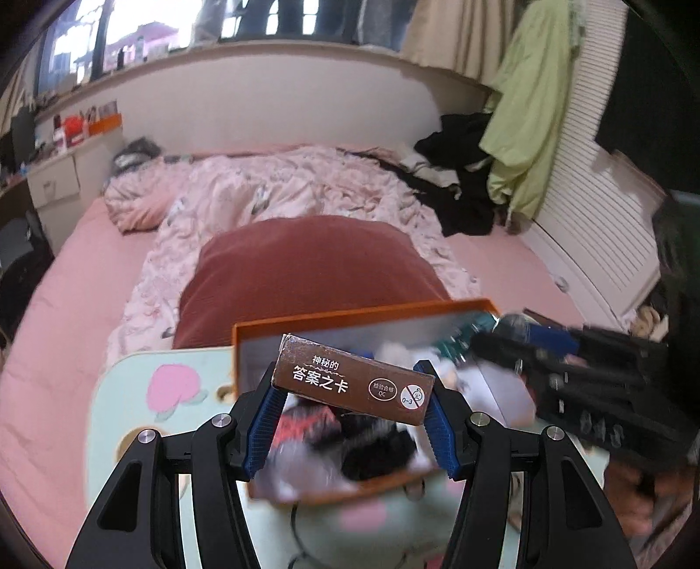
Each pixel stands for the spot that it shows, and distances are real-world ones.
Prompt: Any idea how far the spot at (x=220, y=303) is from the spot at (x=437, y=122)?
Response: 138.2 centimeters

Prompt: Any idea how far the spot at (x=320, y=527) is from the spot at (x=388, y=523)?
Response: 5.2 centimeters

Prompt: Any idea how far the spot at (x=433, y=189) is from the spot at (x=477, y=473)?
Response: 114.5 centimeters

